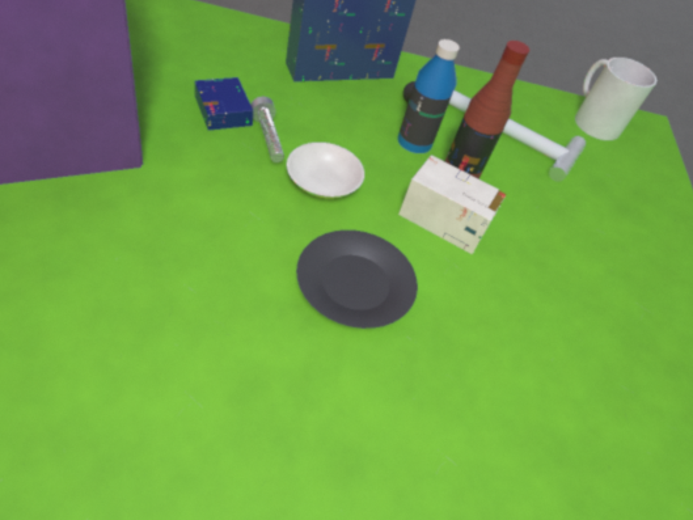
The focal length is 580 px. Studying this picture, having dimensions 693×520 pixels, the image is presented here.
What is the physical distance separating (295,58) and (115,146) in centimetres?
36.0

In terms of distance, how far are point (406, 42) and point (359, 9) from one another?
1.61 m

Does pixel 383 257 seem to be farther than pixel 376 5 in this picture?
No

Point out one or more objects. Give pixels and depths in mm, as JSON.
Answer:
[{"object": "bottle", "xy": [487, 114], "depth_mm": 795}, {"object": "bowl", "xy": [325, 169], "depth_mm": 873}, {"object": "box", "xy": [451, 203], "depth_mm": 786}]

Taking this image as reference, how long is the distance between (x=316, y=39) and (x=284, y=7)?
5.464 ft

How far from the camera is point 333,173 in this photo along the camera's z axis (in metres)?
0.87

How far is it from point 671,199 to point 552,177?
0.701ft

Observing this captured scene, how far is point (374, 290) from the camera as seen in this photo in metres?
0.74

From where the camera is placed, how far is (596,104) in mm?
1039

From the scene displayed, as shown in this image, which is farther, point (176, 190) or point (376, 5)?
point (376, 5)

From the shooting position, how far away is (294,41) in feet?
3.19

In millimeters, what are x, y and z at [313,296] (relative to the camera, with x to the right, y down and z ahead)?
(-40, 45, 709)

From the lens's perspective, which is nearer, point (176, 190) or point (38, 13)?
point (38, 13)

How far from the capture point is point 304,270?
2.399 feet

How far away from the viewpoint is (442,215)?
807 mm

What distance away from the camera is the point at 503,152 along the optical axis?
3.249 ft

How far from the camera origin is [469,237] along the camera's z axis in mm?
807

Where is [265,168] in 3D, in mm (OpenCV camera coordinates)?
(-121, -136, 856)
